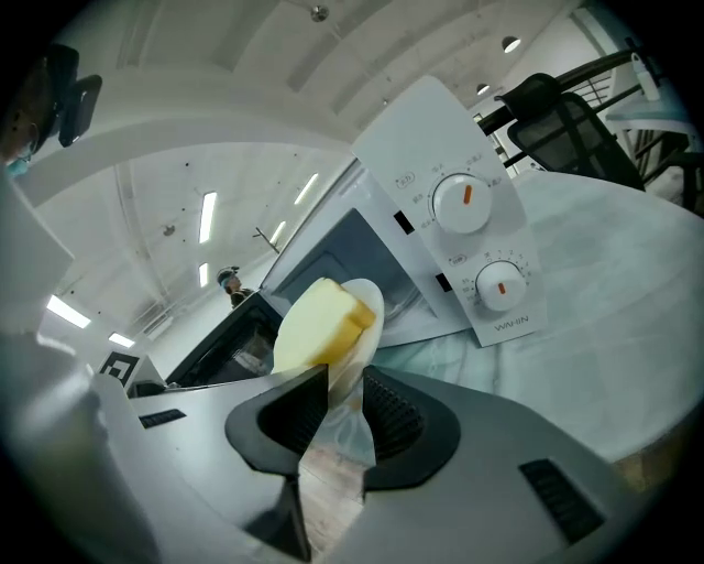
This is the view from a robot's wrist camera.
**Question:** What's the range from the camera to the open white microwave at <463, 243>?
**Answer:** 10.6cm

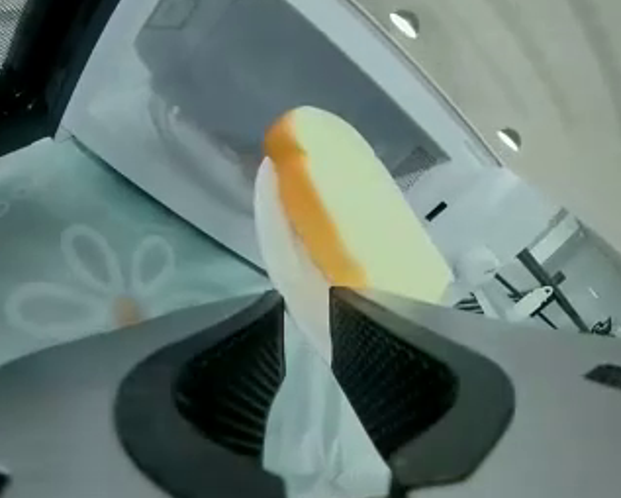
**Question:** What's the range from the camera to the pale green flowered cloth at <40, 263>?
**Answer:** 16.3cm

